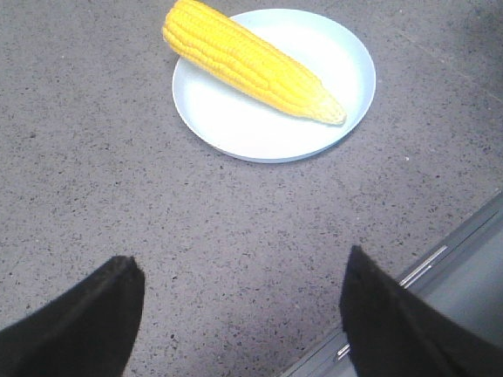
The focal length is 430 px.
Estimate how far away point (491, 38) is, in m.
0.42
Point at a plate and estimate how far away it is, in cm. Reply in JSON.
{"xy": [236, 124], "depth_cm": 38.4}
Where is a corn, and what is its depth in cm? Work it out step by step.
Position in the image: (215, 43)
Edge pixels: (241, 91), (270, 44)
Size in pixels = √((270 − 241)² + (91 − 44)²) = 55 px
True size ≈ 4.6 cm
Distance from the camera = focal length × true size / size in pixels = 430 × 4.6 / 55 = 36.0 cm
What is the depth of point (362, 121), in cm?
38.0
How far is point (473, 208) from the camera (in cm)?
33.0
